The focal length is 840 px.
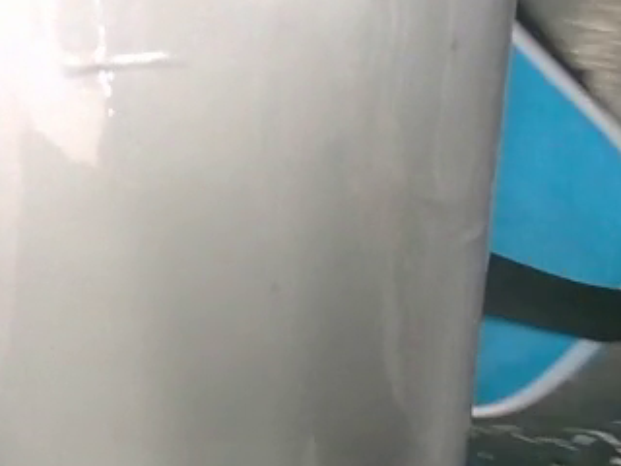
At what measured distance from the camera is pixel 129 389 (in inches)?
2.67

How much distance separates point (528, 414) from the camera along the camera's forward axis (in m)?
0.275

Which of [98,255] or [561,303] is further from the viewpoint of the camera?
[561,303]

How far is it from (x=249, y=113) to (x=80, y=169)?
1.3 centimetres

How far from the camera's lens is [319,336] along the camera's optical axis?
0.229 ft

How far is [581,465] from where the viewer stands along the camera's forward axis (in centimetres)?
27.4

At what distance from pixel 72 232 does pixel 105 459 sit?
20mm

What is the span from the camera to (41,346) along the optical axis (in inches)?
2.67

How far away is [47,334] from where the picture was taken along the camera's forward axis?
0.067 m

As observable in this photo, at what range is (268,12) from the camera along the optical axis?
0.063 metres

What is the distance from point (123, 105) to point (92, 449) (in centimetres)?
2.9

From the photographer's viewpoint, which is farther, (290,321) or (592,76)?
(592,76)

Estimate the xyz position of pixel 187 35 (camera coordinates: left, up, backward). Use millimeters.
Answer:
(9, 14, -62)

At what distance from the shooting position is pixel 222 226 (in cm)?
6.5

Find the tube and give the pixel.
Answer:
(206, 282)

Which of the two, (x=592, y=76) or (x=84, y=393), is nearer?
(x=84, y=393)

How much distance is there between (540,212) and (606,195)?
2.0 cm

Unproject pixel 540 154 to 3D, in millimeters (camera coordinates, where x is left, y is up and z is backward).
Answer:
(-68, 23, -263)
